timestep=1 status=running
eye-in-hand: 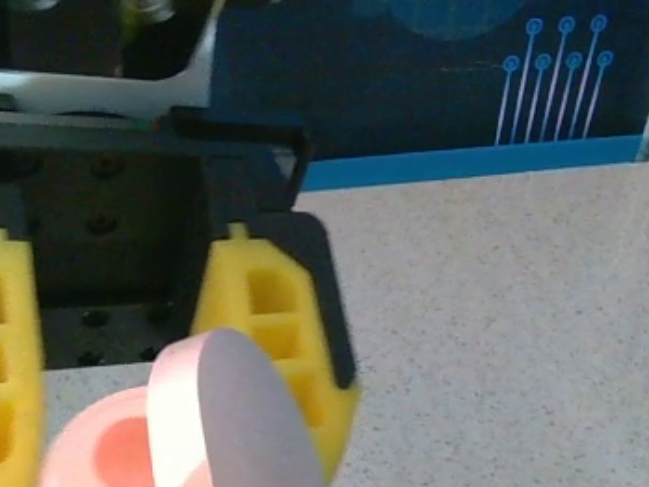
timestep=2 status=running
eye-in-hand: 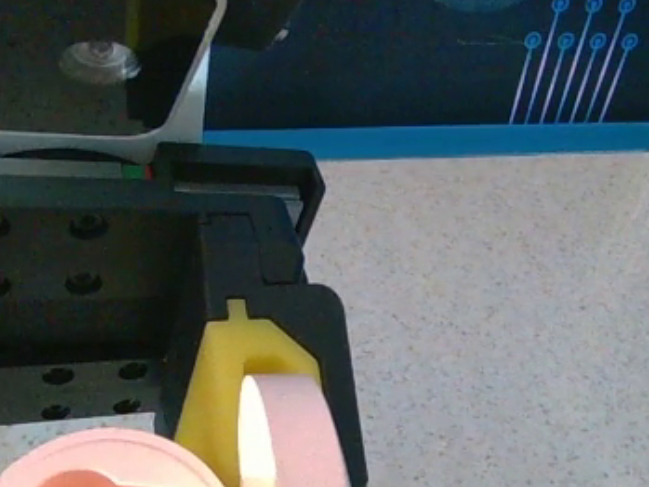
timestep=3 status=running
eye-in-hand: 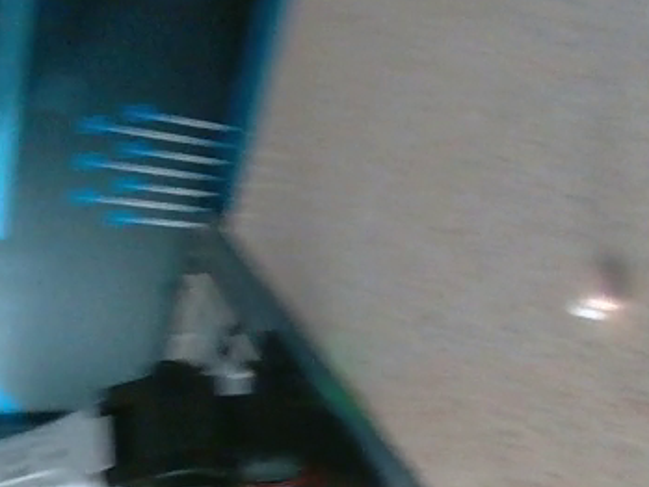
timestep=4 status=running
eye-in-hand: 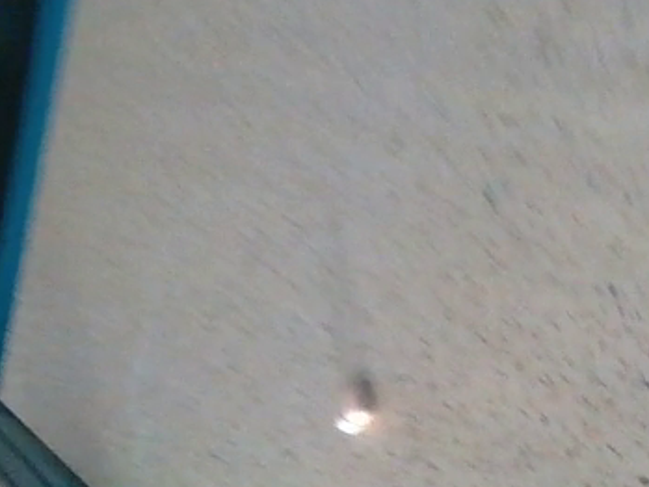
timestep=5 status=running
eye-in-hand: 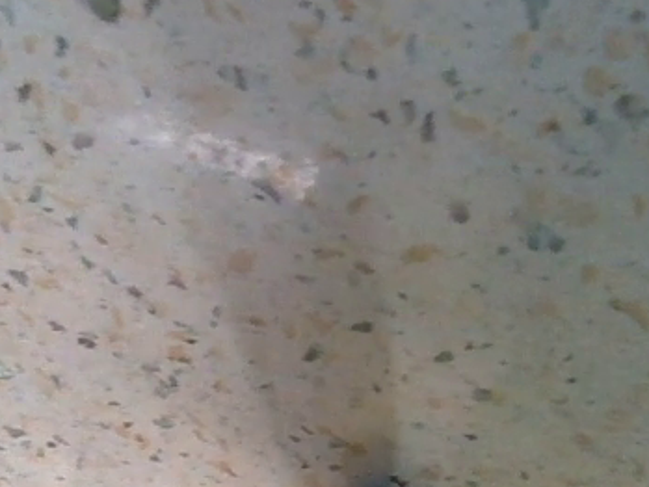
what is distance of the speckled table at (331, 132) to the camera 2.9 inches
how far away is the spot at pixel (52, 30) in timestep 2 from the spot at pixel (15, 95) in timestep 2 0.6 inches
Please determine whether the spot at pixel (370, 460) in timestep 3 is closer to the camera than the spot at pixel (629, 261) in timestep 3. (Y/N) N
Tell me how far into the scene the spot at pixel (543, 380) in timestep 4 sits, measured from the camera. 11.9 inches
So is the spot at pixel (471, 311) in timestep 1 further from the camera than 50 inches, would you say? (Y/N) N
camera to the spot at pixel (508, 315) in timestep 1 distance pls 23.5 inches
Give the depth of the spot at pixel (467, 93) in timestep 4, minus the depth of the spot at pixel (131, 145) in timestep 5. 10.4 inches
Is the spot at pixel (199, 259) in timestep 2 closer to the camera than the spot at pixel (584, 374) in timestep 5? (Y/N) N
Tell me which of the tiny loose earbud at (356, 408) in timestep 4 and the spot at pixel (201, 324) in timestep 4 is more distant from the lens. the spot at pixel (201, 324) in timestep 4
